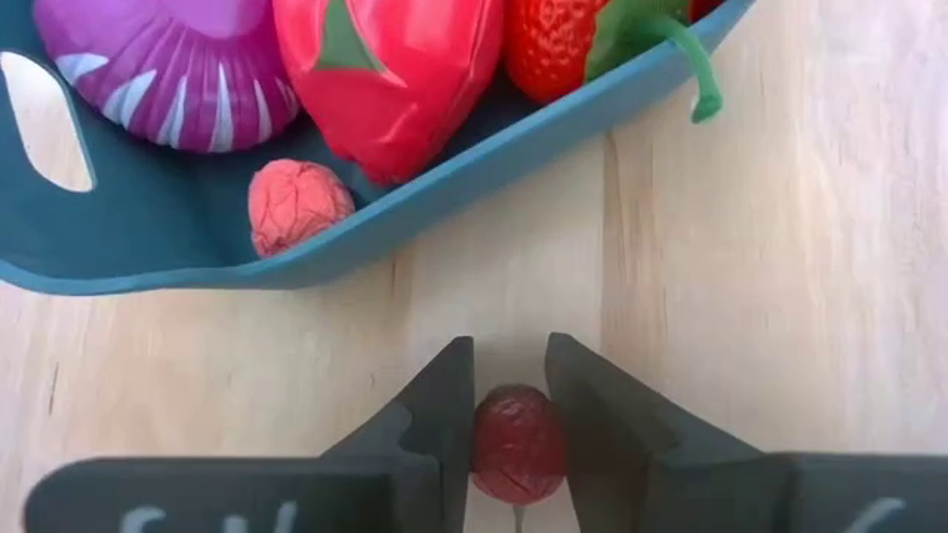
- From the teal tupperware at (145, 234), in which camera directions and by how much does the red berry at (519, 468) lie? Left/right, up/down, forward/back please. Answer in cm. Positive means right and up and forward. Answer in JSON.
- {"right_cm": 6.9, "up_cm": -4.2, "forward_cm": -0.4}
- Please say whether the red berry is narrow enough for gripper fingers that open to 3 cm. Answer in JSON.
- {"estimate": true}
